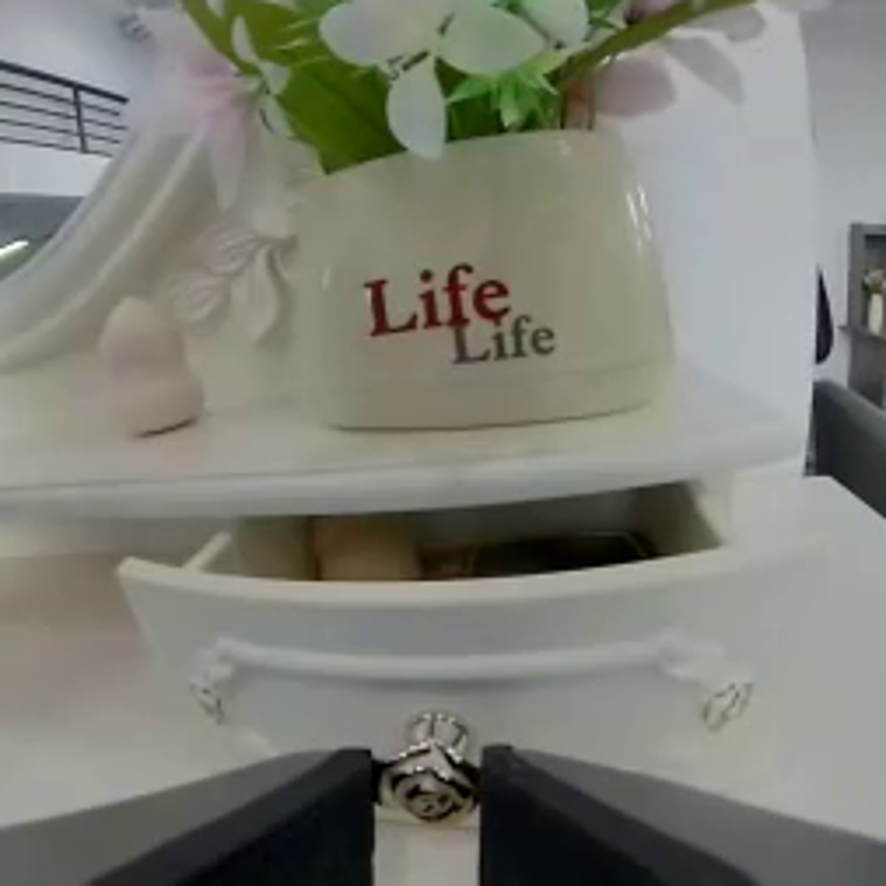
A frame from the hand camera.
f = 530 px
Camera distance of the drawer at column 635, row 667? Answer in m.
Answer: 0.110
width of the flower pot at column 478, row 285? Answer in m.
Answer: 0.073
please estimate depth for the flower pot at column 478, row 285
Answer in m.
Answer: 0.129
